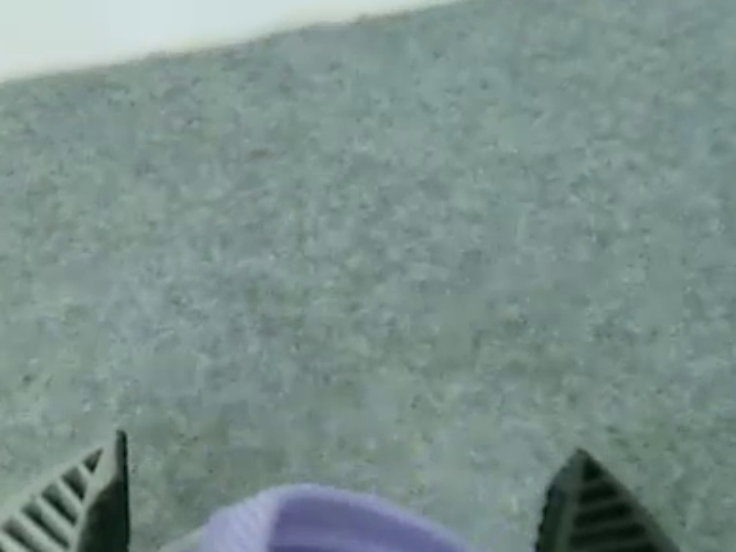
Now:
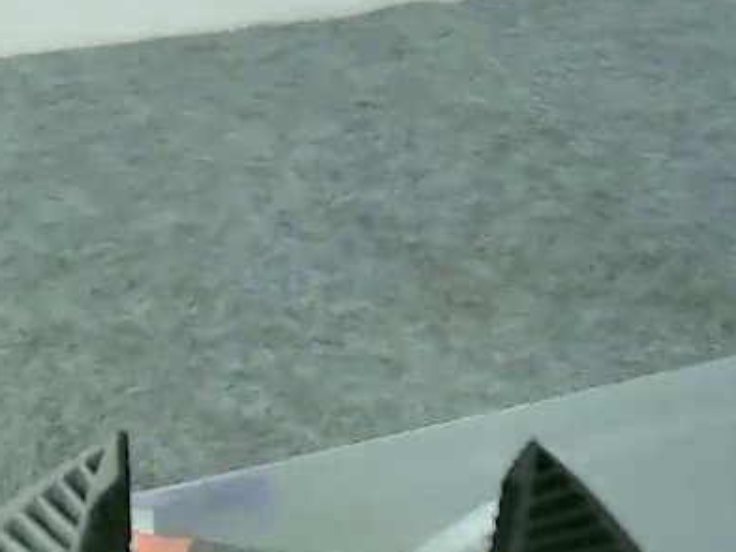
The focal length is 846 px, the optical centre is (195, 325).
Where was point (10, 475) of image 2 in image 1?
out of view
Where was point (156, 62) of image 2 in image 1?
[49, 106]
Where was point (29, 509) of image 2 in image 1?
on the gripper
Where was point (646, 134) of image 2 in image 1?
[518, 181]
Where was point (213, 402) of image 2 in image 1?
hidden
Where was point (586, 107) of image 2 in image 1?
[465, 151]
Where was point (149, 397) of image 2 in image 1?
hidden
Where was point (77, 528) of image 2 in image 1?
on the gripper
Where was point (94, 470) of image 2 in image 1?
on the gripper
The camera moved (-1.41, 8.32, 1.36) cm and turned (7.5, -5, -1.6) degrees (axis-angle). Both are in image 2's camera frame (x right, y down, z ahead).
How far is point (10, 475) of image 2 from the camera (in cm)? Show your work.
Same point in image 1: out of view, so can't triangulate
Estimated depth: about 27.8 cm
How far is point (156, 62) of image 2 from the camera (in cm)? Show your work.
Same point in image 1: (49, 106)
Lens distortion: small
With the camera's turn undone = (49, 106) rotated by (-7.5, 5, 1.6) degrees = (131, 220)
Shift in y = 220 - 62 = 158 px
Pixels from centre = 220 - 325 = -105 px
Depth = (focal length * move down - pixels from centre * move ahead) / shift = (846 * 8.32 - (-105) * 1.36) / 158 = (7038.72 - (-142.8)) / 158 = 7181.52 / 158 = 45.5 cm
